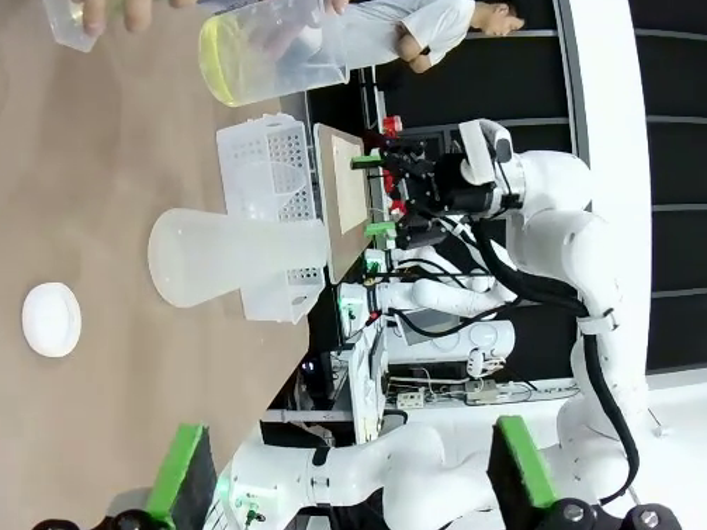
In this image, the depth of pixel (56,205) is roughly 33.9cm.
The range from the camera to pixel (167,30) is 51.7cm.
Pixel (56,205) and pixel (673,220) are 501.2cm apart.
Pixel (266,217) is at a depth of 65.9cm.
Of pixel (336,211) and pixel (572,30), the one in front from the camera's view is pixel (336,211).
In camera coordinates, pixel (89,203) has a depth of 38.0cm.
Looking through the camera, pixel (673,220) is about 413.8cm away.
